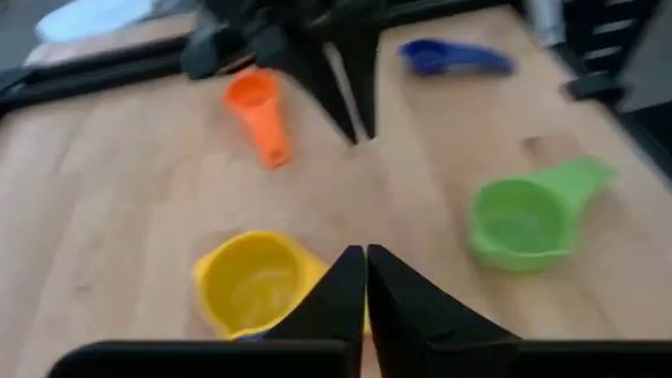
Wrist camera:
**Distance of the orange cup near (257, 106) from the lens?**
42.1 centimetres.

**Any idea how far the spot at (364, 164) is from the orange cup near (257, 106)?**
13.7 centimetres.

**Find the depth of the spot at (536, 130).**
38.1 centimetres.

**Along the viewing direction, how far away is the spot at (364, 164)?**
38.5 centimetres.

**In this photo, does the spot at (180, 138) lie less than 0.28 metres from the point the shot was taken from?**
No.

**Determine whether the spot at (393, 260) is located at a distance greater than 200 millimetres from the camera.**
No.

